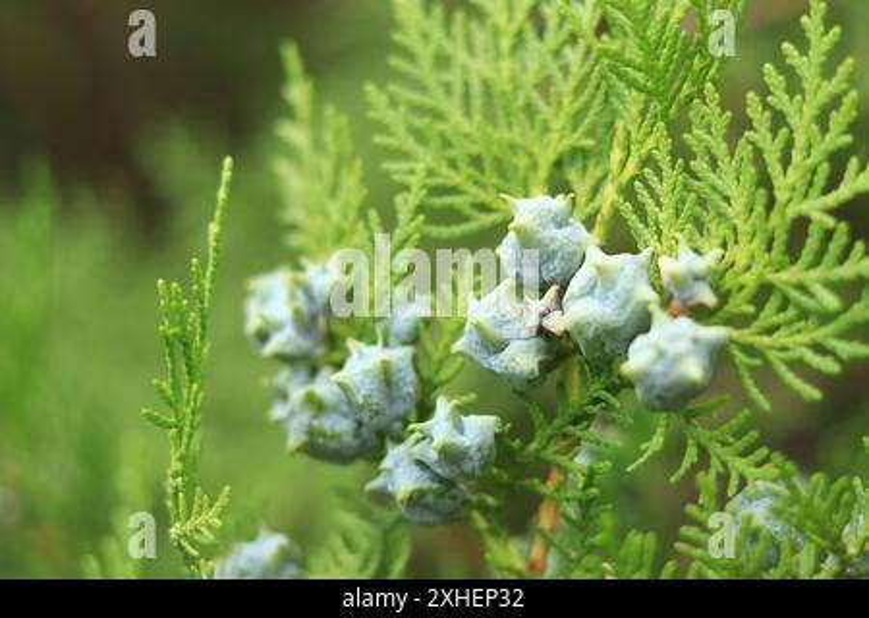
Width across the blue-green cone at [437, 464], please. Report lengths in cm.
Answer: 1.1
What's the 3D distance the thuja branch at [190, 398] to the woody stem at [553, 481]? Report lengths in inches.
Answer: 2.1
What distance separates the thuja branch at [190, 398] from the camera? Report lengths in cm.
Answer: 25.6
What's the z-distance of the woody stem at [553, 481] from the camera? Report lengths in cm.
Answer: 27.1
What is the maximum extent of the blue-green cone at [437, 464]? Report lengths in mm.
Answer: 17
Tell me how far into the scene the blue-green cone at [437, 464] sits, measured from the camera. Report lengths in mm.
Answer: 260
